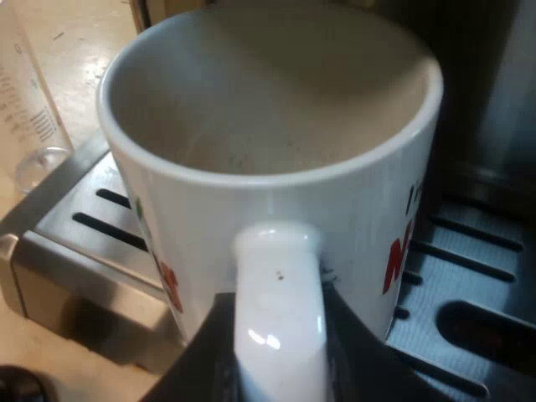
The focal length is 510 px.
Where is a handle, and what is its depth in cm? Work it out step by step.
Location: (278, 301)
Opposite edges: (234, 311), (324, 311)
Apparent size = 324 - 234 = 90 px
Physical size ~ 1.6 cm
Distance from the camera = focal length * physical size / apparent size = 510 * 1.6 / 90 = 9.1 cm
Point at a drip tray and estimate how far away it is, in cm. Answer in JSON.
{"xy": [92, 209], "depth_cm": 22.7}
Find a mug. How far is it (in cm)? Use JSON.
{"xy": [268, 126], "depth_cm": 17.2}
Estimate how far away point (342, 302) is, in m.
0.10
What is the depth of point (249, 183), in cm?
9.9
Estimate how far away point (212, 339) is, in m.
0.09
